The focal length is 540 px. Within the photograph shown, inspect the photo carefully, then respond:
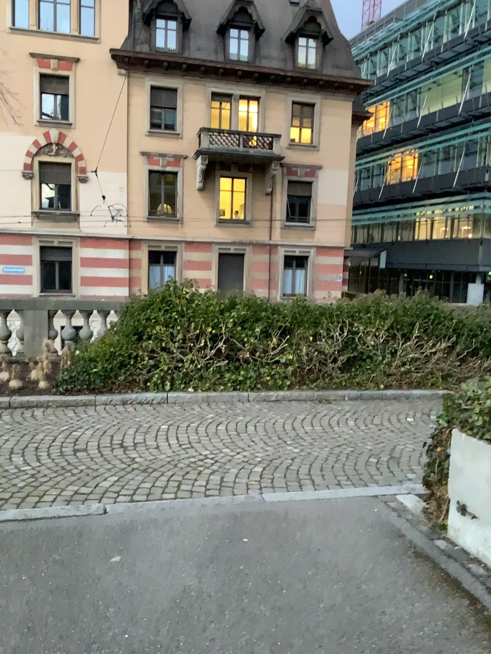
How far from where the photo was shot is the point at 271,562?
293 centimetres

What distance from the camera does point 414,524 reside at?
11.0ft

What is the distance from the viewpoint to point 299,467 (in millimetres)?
4574

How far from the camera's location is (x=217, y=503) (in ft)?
12.0

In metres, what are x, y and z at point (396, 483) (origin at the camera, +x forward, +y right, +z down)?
(4.40, 1.23, 1.33)

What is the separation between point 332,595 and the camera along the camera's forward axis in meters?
2.62

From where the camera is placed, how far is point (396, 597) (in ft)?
8.71

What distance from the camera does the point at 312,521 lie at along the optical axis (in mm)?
3393

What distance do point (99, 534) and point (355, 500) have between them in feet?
5.58

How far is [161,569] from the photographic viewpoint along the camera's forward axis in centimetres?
280

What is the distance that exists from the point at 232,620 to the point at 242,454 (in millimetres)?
2371

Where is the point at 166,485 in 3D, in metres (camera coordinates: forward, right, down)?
(4.08, -0.59, 1.25)

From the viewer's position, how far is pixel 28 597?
2502 millimetres

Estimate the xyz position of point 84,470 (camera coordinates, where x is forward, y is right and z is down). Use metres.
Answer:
(4.33, -1.28, 1.20)
